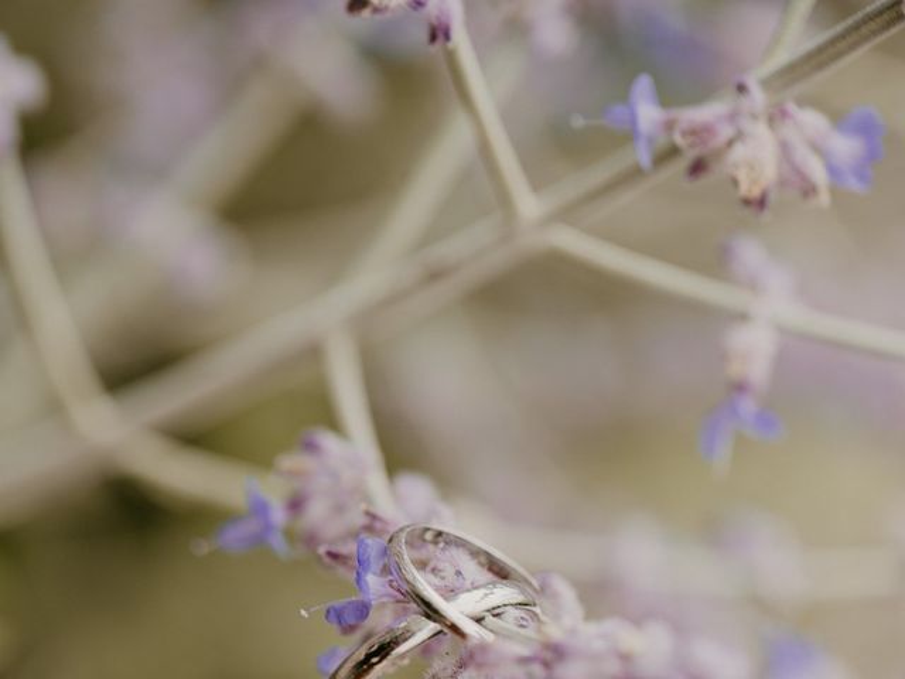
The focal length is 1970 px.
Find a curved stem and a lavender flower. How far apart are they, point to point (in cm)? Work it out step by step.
Curved stem: pixel (489, 129), depth ≈ 27.0 cm
Lavender flower: pixel (757, 142), depth ≈ 24.6 cm
Difference in the image plane ≈ 3.3 cm
Depth difference = 27.0 - 24.6 = 2.4 cm
Total distance = √(difference in the image plane² + depth difference²) = √(3.3² + 2.4²) = 4.1 cm
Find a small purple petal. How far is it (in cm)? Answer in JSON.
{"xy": [639, 118], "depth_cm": 24.8}
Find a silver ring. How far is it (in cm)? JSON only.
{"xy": [433, 596], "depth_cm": 21.6}
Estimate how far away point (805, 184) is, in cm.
25.1
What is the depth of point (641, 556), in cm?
38.6
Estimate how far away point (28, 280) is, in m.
0.348
